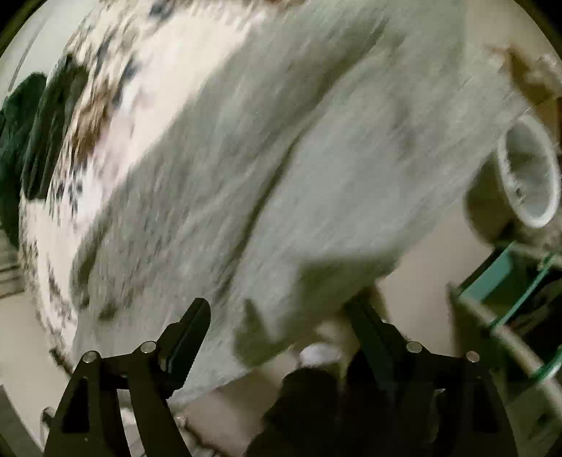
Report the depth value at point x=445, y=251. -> Approximately 667 mm.
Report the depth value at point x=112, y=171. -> Approximately 278 mm.
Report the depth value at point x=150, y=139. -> Approximately 257 mm.
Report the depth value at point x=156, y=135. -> Approximately 254 mm.
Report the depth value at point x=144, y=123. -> Approximately 256 mm.
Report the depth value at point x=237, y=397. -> Approximately 916 mm.
